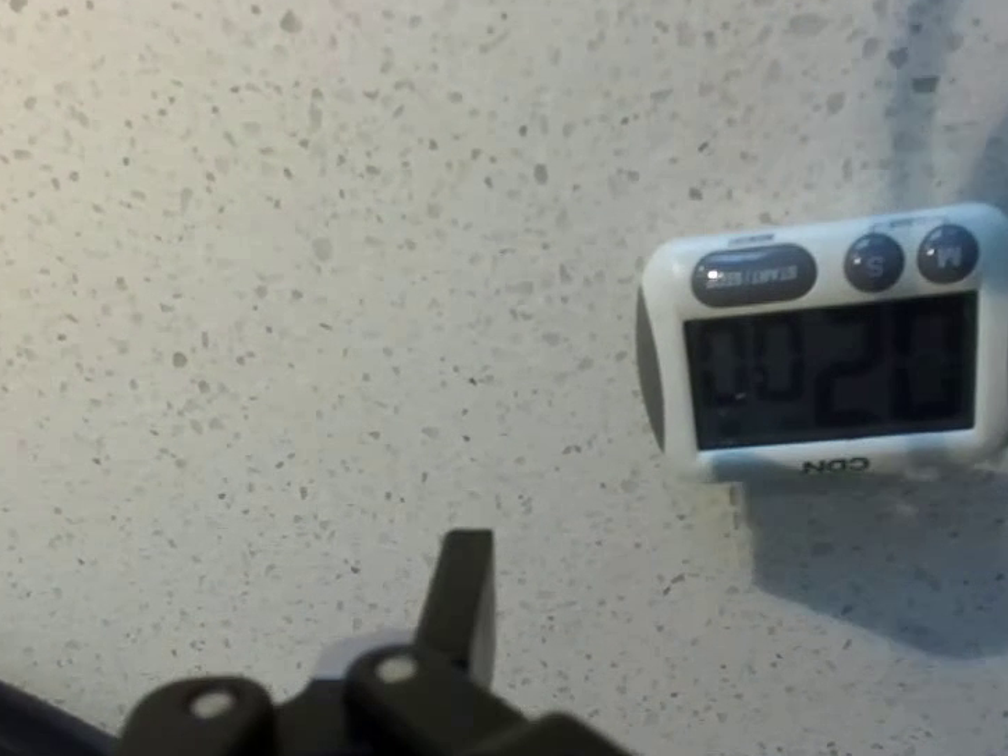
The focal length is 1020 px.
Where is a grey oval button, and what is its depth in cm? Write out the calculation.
Position in the image: (751, 276)
Edges: (691, 283), (816, 268)
Span in pixels = sqrt((816 - 691)^2 + (283 - 268)^2) = 126 px
Actual span: about 2.7 cm
Distance = focal length * actual span / span in pixels = 1020 * 2.7 / 126 = 21.9 cm
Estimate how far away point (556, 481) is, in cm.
27.4
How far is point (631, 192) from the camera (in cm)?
23.3
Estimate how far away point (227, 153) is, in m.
0.24
